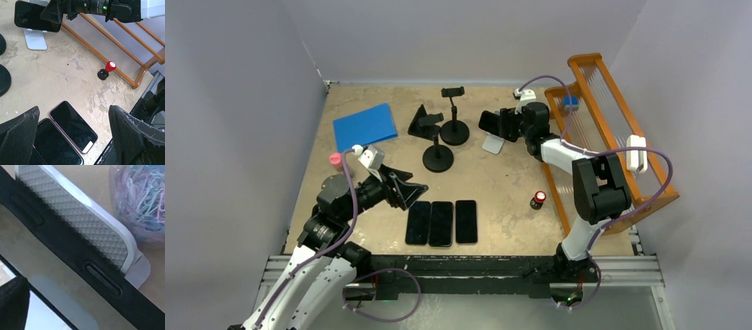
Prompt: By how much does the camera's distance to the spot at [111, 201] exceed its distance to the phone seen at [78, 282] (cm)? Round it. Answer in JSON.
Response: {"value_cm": 12}

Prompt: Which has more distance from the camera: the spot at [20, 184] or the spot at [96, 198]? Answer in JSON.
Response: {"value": "spot at [96, 198]"}

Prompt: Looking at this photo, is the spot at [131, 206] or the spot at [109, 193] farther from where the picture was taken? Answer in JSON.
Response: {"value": "spot at [109, 193]"}

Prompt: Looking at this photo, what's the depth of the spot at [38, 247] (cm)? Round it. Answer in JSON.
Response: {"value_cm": 14}

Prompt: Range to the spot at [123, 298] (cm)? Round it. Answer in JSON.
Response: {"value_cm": 12}

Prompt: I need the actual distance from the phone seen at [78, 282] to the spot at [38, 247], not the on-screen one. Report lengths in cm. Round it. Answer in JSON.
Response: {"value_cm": 2}

